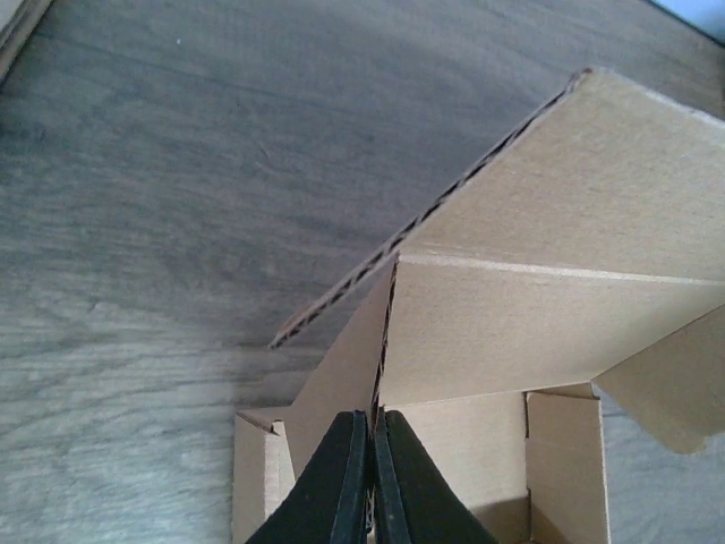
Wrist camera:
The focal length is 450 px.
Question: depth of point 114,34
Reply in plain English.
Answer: About 21.2 cm from the camera.

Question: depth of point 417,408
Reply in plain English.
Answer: About 22.8 cm from the camera.

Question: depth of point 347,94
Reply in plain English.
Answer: About 26.6 cm from the camera.

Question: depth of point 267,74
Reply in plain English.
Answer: About 24.5 cm from the camera.

